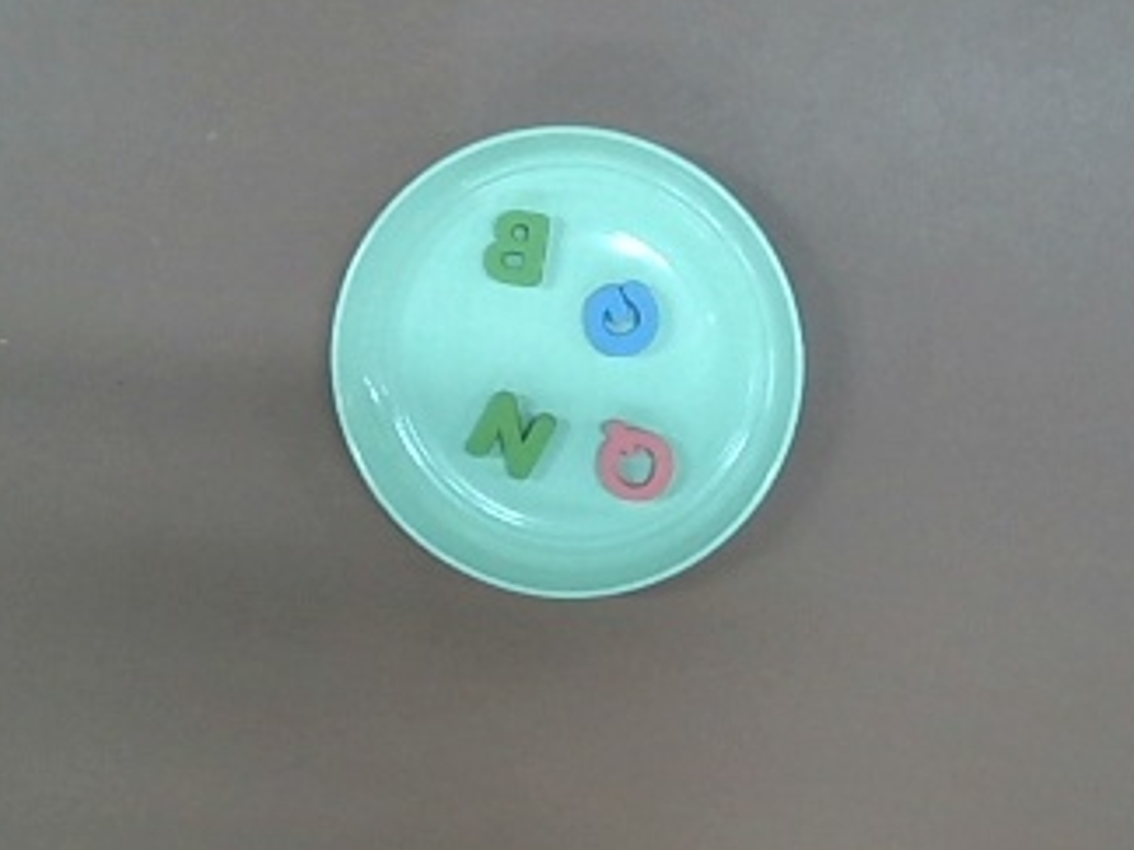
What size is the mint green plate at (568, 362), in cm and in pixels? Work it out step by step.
Physical span ≈ 19.7 cm
Opposite edges: (334, 363), (803, 363)
Span in pixels = 803 - 334 = 469 px
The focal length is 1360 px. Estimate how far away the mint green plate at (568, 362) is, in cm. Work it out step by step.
Depth = focal length · physical span / span in pixels = 1360 · 19.7 / 469 = 57.1 cm
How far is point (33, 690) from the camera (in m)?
0.629
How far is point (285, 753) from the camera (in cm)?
63.0
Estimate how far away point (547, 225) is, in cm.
57.7
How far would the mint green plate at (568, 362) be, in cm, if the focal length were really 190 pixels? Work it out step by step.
Depth = focal length · physical span / span in pixels = 190 · 19.7 / 469 = 8.0 cm
